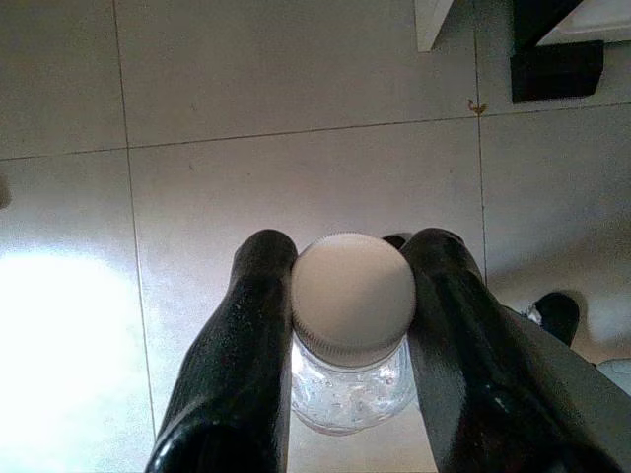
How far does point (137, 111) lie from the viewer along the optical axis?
67.5 cm

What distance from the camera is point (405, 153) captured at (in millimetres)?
634

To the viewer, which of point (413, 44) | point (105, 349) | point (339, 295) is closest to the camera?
point (339, 295)

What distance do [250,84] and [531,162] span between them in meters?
0.460

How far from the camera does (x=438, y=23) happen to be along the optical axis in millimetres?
527

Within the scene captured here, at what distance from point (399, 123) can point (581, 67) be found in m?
0.262

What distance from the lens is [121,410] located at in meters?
0.726

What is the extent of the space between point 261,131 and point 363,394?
59.4cm

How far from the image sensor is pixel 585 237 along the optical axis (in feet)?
2.034

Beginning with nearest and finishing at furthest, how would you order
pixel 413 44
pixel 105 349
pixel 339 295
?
pixel 339 295
pixel 413 44
pixel 105 349

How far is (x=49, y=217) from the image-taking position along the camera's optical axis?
27.88 inches

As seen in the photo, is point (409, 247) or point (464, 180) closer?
point (409, 247)

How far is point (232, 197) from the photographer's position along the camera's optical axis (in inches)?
26.32

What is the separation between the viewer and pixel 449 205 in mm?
634

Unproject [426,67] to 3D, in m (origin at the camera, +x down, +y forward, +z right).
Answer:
(-0.261, 0.622, 0.167)

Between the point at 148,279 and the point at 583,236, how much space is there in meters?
0.716

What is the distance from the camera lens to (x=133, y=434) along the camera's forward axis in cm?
72.7

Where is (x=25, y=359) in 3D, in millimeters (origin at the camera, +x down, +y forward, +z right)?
(229, 737, -543)

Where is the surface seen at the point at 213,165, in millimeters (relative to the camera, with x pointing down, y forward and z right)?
(-117, 668, -176)

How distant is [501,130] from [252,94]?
397 mm

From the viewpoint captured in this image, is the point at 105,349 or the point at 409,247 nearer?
the point at 409,247

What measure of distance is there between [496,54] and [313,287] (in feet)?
2.166
